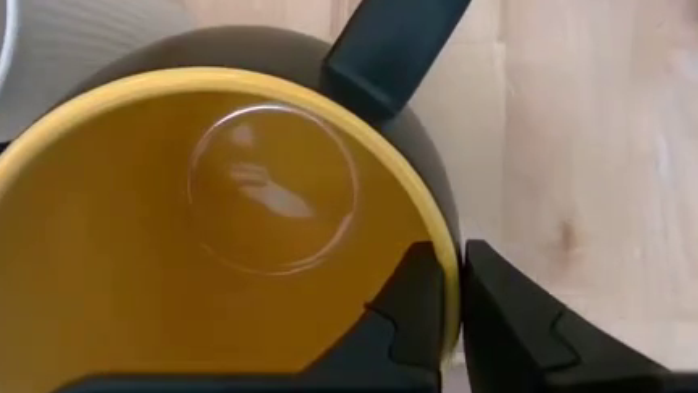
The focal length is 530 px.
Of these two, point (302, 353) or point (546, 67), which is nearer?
point (302, 353)

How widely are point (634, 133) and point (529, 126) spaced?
39 mm

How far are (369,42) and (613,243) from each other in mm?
146

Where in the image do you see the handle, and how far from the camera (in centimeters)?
(403,0), 10.3 centimeters

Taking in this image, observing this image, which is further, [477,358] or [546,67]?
[546,67]

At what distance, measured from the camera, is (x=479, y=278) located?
0.275 feet

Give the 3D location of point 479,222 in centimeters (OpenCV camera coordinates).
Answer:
(5.3, 1.0, 21.0)

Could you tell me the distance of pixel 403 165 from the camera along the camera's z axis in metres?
0.087

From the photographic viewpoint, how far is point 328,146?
0.144 m

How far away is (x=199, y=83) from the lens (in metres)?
0.085

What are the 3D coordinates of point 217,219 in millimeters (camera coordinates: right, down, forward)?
(-37, 6, 151)

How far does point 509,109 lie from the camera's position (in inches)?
7.95

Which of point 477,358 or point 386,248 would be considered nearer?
point 477,358

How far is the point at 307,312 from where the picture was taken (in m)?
0.144

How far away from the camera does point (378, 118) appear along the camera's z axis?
95 millimetres

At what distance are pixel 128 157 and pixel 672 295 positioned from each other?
19.4cm

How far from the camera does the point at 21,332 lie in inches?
4.20

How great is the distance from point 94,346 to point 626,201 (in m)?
0.181
